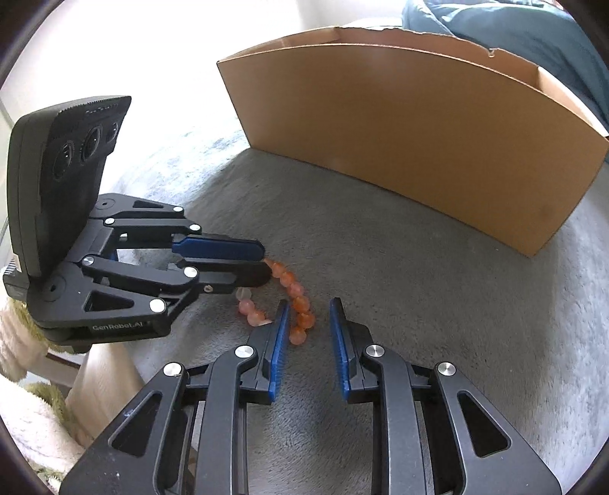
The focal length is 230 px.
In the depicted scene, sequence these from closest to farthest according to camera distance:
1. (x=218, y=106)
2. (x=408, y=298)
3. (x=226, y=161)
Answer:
(x=408, y=298) → (x=226, y=161) → (x=218, y=106)

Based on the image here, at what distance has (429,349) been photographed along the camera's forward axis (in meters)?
0.094

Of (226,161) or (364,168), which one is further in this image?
(226,161)

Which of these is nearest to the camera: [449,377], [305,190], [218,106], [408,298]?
[449,377]

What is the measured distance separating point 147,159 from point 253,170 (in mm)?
259

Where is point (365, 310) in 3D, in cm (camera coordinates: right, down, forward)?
(2.8, 3.0, 11.3)

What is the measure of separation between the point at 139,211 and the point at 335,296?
0.128 metres

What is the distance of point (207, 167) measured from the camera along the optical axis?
21.7 cm

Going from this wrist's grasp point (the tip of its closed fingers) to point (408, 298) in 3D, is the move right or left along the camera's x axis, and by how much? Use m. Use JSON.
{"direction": "right", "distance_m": 0.049}

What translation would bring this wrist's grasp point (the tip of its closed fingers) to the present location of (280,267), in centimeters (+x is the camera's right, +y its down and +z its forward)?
(-1.8, -2.7, 0.3)

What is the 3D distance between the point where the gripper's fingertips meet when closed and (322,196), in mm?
83

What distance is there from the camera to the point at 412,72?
7.5cm

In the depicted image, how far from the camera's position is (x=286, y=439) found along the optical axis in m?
0.081

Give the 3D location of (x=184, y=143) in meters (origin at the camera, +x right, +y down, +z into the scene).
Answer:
(-0.181, -0.153, 0.276)

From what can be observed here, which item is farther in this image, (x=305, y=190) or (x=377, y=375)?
(x=305, y=190)

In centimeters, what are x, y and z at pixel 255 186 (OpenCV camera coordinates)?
(-4.5, -5.3, 18.4)

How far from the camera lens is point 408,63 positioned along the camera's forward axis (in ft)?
0.238

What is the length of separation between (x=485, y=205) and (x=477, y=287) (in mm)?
48

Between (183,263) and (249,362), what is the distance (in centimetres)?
6.4

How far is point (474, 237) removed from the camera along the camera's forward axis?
0.122 m

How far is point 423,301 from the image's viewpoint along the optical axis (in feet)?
0.358

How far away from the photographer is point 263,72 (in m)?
0.124

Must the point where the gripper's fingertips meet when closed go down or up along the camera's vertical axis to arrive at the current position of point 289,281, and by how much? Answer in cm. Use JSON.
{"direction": "up", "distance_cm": 2.0}

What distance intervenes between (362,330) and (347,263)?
0.046 m

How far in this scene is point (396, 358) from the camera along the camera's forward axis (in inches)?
2.88

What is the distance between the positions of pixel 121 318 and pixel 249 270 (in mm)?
72

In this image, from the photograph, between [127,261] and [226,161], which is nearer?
[127,261]
